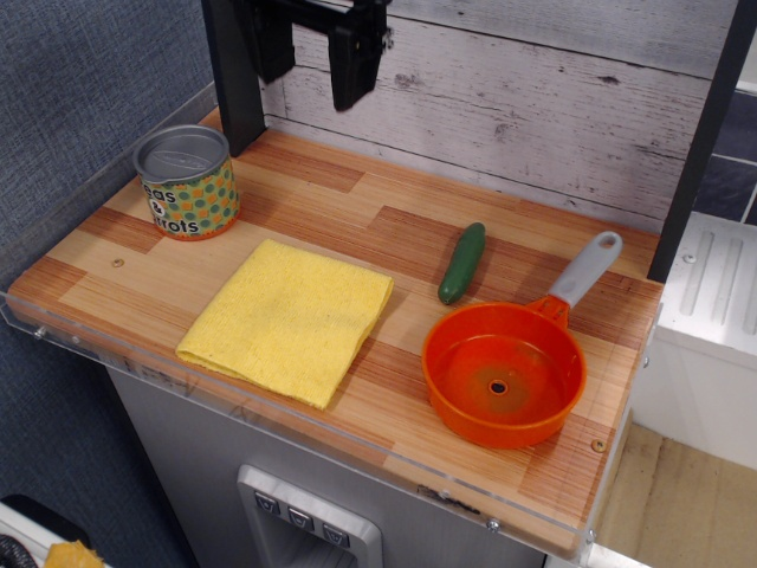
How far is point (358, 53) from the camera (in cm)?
35.6
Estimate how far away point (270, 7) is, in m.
0.38
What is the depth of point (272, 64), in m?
0.41
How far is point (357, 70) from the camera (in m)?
0.36
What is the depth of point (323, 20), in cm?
36.1
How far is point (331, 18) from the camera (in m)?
0.36
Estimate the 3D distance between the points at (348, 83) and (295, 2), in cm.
5.1
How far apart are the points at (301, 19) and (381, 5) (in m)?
0.06
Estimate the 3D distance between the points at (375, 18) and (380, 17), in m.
0.002
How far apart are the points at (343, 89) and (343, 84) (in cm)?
0.3
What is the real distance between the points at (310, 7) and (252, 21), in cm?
3.4
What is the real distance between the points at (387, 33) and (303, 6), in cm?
5.1
